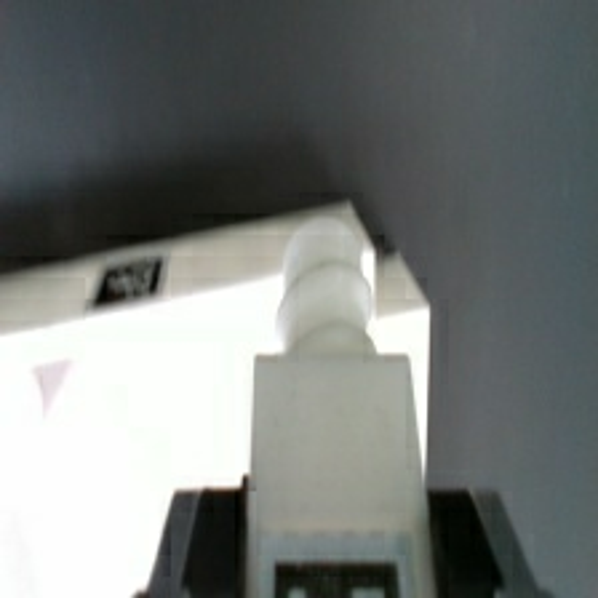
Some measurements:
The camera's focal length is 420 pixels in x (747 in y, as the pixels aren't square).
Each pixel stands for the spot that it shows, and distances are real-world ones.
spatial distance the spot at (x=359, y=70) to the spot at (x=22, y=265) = 12.9 centimetres
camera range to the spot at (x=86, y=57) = 14.1 centimetres
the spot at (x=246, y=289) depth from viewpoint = 13.8 centimetres
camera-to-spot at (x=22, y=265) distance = 15.3 centimetres
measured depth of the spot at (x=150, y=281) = 14.3 centimetres
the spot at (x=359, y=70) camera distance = 15.5 centimetres
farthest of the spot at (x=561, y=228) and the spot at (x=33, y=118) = the spot at (x=561, y=228)
